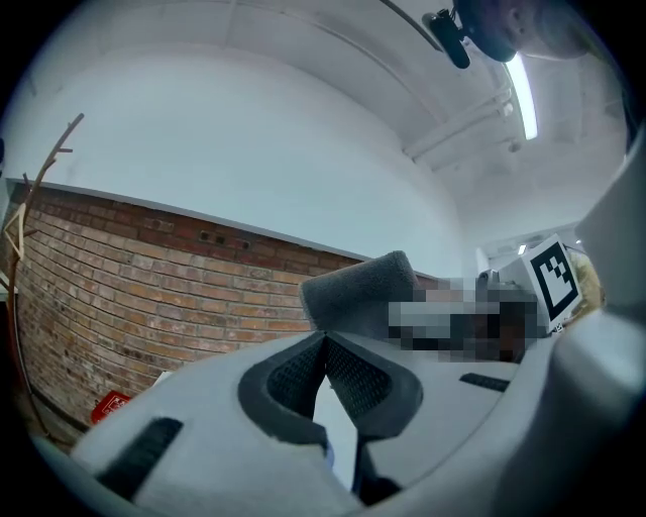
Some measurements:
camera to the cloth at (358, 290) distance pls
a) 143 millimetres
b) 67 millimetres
a) 143 millimetres
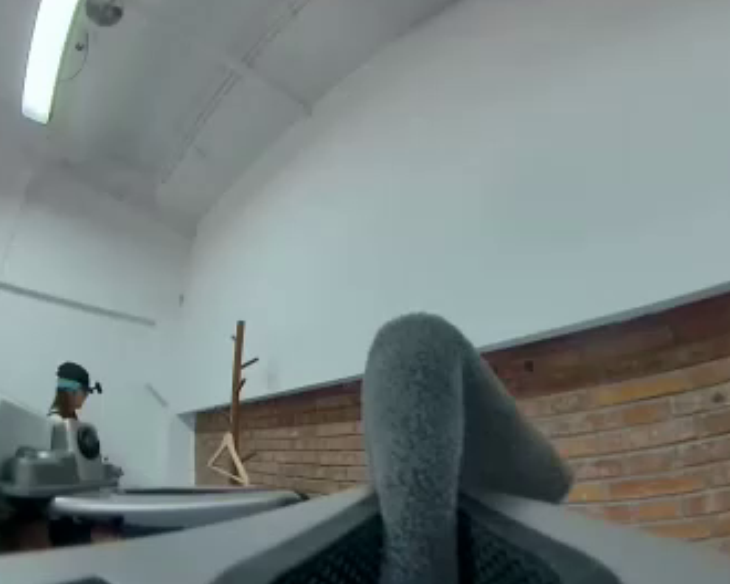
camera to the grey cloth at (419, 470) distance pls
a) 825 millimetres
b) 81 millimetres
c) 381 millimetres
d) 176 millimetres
b) 81 millimetres
